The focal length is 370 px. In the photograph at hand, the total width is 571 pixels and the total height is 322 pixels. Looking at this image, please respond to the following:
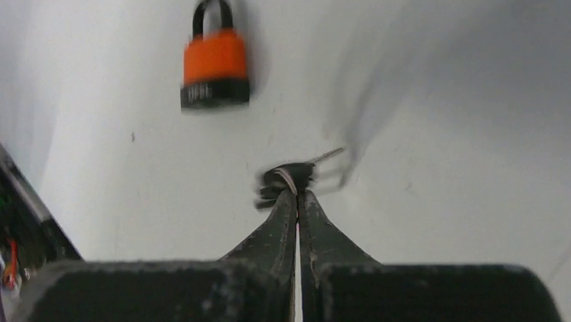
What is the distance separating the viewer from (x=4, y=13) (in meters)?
0.427

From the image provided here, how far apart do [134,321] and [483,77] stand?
0.165m

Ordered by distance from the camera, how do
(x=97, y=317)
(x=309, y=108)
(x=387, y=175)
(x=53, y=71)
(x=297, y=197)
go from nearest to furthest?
1. (x=97, y=317)
2. (x=297, y=197)
3. (x=387, y=175)
4. (x=309, y=108)
5. (x=53, y=71)

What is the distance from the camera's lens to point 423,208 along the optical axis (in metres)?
0.174

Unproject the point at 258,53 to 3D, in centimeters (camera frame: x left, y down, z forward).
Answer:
(1.6, -6.6, 22.3)

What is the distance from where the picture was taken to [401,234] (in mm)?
181

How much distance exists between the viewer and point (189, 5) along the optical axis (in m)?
0.255

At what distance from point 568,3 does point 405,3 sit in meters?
0.065

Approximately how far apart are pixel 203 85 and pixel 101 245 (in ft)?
0.700

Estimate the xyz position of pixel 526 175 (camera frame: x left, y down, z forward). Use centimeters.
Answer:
(-10.1, 0.6, 14.8)

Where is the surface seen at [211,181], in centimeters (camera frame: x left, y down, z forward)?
(5.1, 1.4, 25.6)

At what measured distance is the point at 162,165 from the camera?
0.933 feet

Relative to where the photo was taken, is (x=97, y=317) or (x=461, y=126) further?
(x=461, y=126)

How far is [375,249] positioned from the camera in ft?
0.624

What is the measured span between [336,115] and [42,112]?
346 mm

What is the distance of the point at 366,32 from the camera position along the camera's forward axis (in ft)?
0.602

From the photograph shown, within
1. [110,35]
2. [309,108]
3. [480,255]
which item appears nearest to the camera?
[480,255]

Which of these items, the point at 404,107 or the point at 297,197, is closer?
the point at 297,197

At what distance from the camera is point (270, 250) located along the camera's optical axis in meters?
0.086

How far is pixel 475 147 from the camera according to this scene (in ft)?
0.521

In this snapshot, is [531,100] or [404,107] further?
[404,107]

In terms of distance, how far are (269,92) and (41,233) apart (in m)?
0.328

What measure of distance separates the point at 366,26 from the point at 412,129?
0.057 meters
